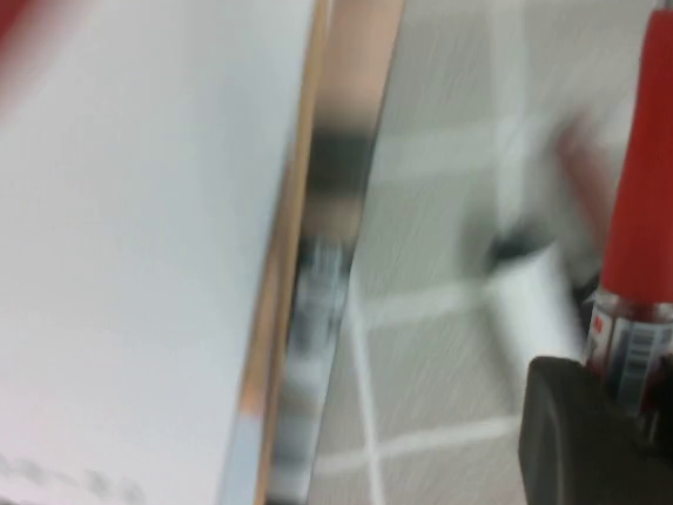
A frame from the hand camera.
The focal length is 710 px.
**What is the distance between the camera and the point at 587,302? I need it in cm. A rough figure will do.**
~20 cm.

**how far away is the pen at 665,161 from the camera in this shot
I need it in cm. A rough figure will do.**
~9 cm.

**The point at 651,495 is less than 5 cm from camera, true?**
No.

